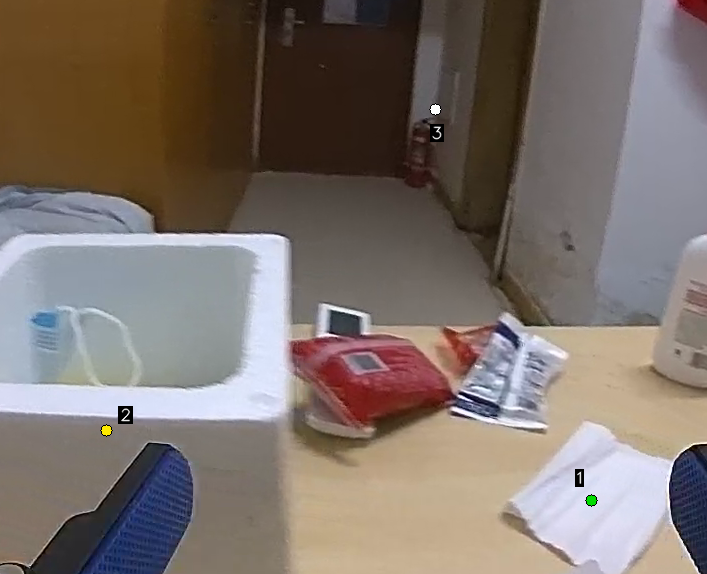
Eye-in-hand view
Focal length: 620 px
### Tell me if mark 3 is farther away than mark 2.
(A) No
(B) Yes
(B) Yes

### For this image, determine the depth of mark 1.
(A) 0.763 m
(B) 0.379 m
(B) 0.379 m

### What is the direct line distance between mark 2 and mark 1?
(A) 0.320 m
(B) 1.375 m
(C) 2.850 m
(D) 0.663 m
(A) 0.320 m

